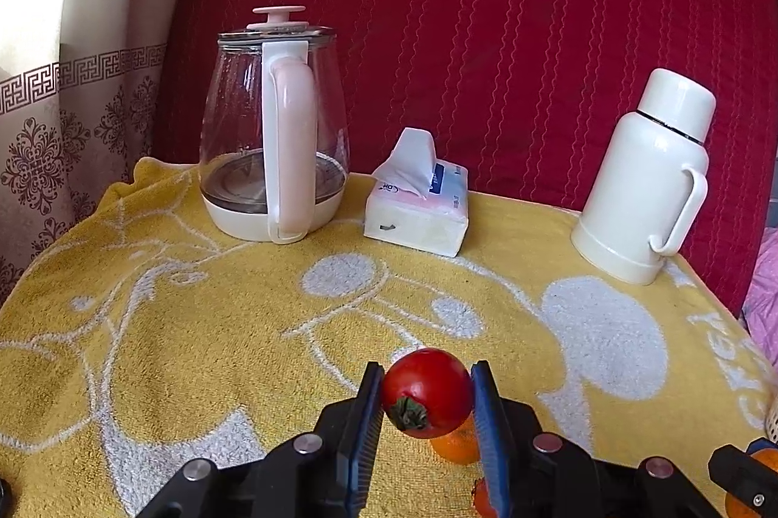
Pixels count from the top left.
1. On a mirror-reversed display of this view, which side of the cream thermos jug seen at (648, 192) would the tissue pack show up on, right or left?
right
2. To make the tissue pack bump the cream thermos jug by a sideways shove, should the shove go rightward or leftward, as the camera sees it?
rightward
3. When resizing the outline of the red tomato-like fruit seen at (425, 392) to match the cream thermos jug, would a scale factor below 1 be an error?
yes
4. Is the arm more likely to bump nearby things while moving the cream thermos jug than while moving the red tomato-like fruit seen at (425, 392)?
yes
